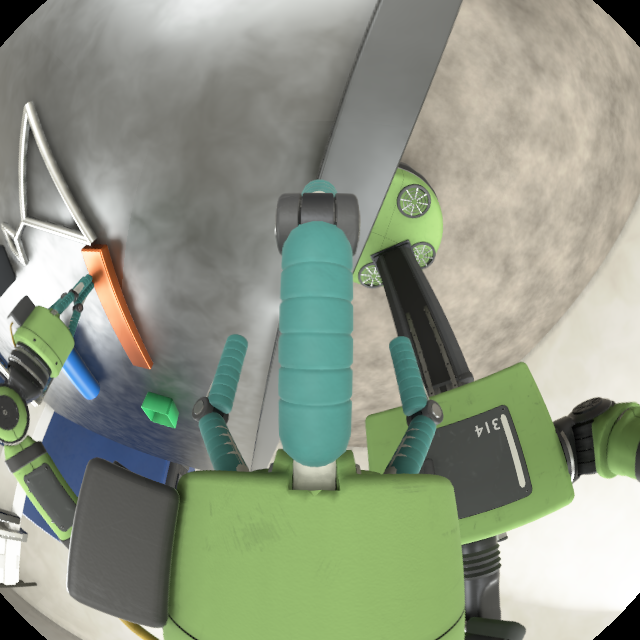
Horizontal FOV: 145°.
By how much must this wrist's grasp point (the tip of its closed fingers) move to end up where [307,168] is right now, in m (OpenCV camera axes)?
(-0.011, -0.138, 0.082)

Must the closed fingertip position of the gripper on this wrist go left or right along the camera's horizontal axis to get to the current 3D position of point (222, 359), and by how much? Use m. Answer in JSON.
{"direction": "left", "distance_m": 0.054}

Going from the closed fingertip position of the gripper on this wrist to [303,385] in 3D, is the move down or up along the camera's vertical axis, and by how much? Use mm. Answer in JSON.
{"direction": "down", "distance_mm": 19}

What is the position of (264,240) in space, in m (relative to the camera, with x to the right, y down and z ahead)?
(-0.062, -0.089, 0.270)

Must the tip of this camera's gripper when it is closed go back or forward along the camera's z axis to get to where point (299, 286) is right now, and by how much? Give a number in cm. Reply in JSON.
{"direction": "back", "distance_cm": 9.1}

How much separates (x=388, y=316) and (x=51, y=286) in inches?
62.68

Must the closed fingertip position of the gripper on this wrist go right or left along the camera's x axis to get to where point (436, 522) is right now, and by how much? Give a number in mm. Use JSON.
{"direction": "right", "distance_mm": 23}

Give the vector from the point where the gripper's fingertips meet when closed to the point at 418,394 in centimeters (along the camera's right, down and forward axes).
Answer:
(5.1, 4.6, -1.4)

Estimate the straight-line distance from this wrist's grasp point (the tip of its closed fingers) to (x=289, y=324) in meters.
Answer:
0.091

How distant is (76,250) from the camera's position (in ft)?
0.837

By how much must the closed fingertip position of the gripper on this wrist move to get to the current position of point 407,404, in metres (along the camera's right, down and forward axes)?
(0.045, 0.051, -0.015)

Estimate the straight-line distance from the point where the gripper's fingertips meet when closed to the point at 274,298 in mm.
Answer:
205

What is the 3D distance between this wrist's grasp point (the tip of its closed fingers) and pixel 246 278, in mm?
201

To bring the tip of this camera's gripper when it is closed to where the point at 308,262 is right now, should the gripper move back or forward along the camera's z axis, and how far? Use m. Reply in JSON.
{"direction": "back", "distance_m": 0.090}

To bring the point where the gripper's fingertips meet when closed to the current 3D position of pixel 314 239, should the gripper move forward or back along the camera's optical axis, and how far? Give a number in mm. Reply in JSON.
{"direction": "back", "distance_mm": 91}

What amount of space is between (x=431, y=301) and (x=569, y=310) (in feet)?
6.589

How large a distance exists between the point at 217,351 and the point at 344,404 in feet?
1.346

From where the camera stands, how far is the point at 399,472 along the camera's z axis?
82 millimetres

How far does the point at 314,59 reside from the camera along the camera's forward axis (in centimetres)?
13.7

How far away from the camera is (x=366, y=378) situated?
204.9 centimetres
